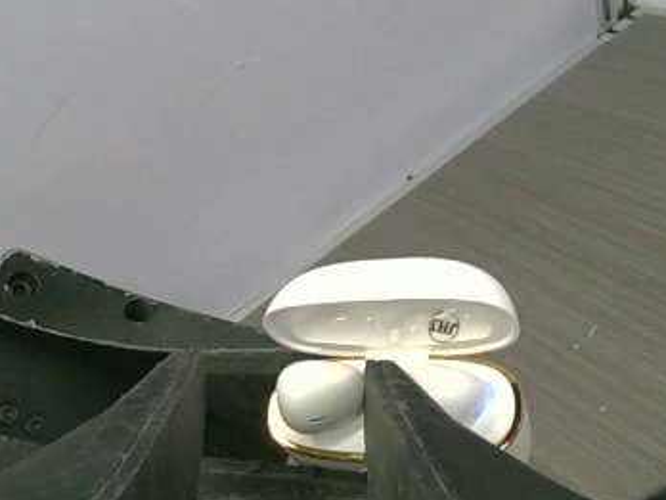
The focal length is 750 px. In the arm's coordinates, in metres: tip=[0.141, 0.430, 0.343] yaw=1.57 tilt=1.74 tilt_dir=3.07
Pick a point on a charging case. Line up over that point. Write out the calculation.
Charging case: at (402, 311)
Where the gripper would land: (300, 416)
Offset right in the image ≈ 0.026 m
Offset up in the image ≈ 0.010 m
Image right, in the arm's axes = (cos(yaw), sin(yaw)) = (cos(1.57), sin(1.57)) = (0.001, 1.000)
Image up, in the arm's axes = (-sin(yaw), cos(yaw)) = (-1.000, 0.001)
Move = offset right × image right + offset up × image up = 0.026 × (0.001, 1.000) + 0.010 × (-1.000, 0.001) = (-0.010, 0.026) m
Target = tip + move = (0.141, 0.430) + (-0.010, 0.026) = (0.131, 0.456) m
Length of the move = √((-0.010)² + 0.026²) = 0.028 m
Lined up already (within 0.02 m)? 0.028 ≥ 0.02, so no
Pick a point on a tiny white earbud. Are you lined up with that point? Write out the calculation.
Tiny white earbud: at (318, 391)
Where the gripper would land: (300, 416)
Offset right in the image ≈ 0.005 m
Offset up in the image ≈ 0.004 m
Image right, in the arm's axes = (cos(yaw), sin(yaw)) = (cos(1.57), sin(1.57)) = (0.001, 1.000)
Image up, in the arm's axes = (-sin(yaw), cos(yaw)) = (-1.000, 0.001)
Move = offset right × image right + offset up × image up = 0.005 × (0.001, 1.000) + 0.004 × (-1.000, 0.001) = (-0.004, 0.005) m
Target = tip + move = (0.141, 0.430) + (-0.004, 0.005) = (0.137, 0.435) m
Length of the move = √((-0.004)² + 0.005²) = 0.006 m
Lined up (within 0.02 m)? 0.006 < 0.02, so yes
